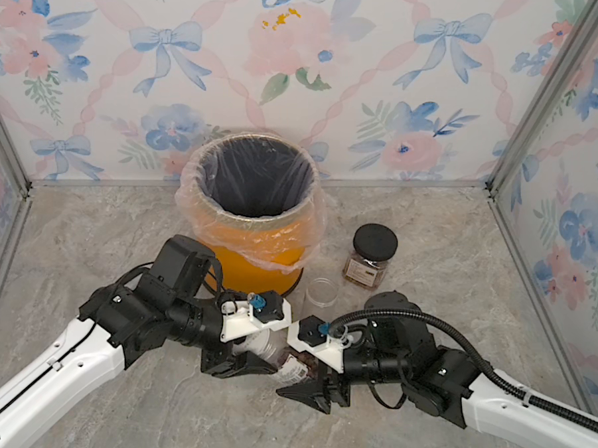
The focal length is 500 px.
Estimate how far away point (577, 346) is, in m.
0.995
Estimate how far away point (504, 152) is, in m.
1.198
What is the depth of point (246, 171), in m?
1.015
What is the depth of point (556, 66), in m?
1.000
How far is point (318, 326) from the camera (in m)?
0.651
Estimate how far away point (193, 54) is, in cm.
101.0
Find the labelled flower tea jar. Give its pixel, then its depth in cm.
(375, 241), 99.2 cm
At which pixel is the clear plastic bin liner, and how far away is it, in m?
(235, 192), 1.029 m
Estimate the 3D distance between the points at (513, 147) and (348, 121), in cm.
39.8
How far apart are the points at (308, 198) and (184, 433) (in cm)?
45.9
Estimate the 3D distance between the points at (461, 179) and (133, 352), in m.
1.050
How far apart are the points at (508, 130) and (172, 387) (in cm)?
94.5
